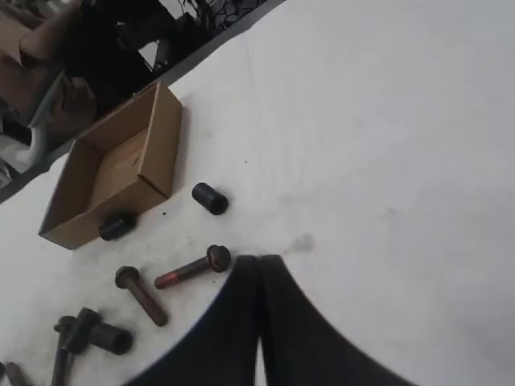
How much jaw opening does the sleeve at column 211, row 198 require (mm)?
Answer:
17 millimeters
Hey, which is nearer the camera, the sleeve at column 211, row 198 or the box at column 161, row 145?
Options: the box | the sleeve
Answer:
the sleeve
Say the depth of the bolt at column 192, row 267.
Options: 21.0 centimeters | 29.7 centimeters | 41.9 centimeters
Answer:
29.7 centimeters
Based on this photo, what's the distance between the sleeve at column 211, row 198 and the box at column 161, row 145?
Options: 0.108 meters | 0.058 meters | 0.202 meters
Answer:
0.108 meters
